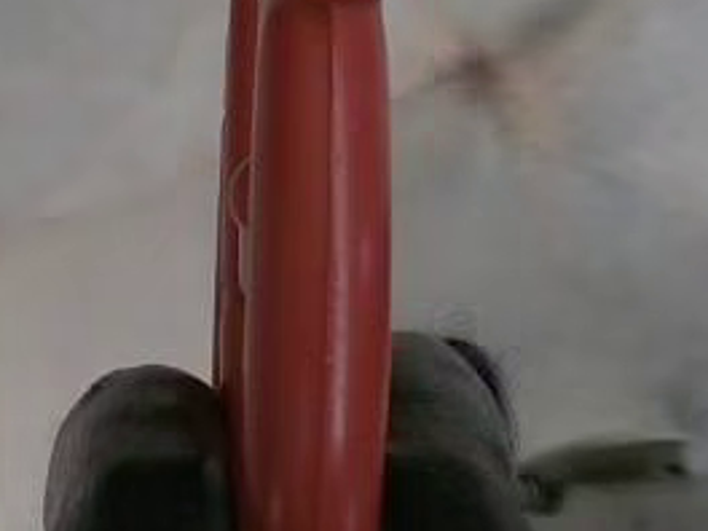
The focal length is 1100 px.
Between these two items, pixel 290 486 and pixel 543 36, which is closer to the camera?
pixel 290 486

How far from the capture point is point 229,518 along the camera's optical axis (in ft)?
0.207

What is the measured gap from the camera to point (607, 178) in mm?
658

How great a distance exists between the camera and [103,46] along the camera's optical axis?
2.072 ft

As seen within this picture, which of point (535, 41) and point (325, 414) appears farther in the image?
point (535, 41)

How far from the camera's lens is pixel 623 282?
25.86 inches

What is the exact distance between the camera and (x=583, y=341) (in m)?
0.653

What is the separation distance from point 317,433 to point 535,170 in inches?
23.81

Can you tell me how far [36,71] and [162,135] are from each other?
0.084m

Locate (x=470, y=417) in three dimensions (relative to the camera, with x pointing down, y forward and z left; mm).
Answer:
(10, 76, -8)

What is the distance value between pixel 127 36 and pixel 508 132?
8.93 inches

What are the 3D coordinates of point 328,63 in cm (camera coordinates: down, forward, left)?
(-1.1, 6.4, 0.2)

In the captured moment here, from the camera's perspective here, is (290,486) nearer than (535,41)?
Yes

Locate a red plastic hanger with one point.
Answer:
[317, 105]

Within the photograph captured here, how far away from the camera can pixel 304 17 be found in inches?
2.51

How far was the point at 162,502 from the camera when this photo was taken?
6.1 centimetres

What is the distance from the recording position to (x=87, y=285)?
628mm

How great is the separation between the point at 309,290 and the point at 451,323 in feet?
1.930
